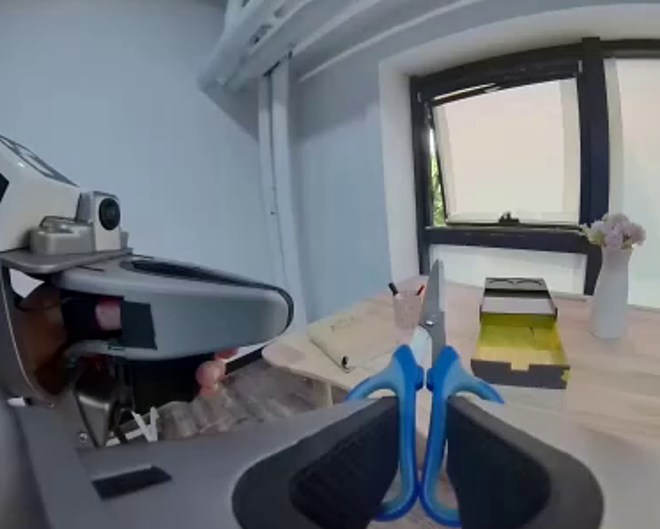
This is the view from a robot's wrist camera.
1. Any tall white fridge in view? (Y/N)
N
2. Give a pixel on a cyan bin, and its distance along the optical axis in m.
I'd need a view that shows the cyan bin, and this one doesn't.
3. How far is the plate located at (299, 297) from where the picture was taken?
I can't see the plate here.
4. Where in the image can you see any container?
(519, 331)
